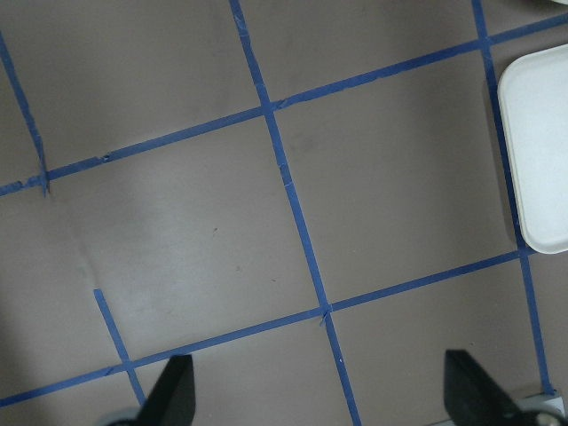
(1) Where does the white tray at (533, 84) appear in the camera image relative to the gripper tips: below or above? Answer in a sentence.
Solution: In the camera image, the white tray at (533, 84) is above the gripper tips.
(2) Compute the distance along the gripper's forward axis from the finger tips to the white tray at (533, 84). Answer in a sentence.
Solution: The remaining forward travel before the fingers are even with the white tray at (533, 84) is 30.0 centimeters.
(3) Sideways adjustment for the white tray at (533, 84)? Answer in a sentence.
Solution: For the fingers to line up with the white tray at (533, 84), the hand should shift 25.2 centimeters to the right.
